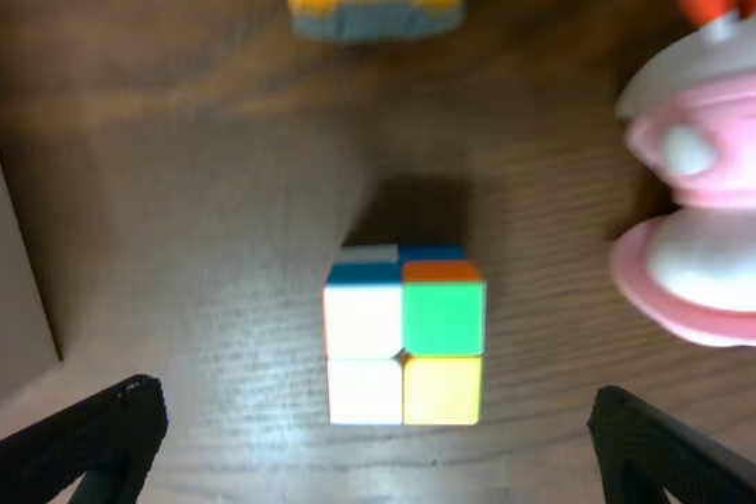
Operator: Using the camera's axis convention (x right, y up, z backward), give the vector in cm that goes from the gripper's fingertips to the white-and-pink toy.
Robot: [10.8, 3.0, -4.6]
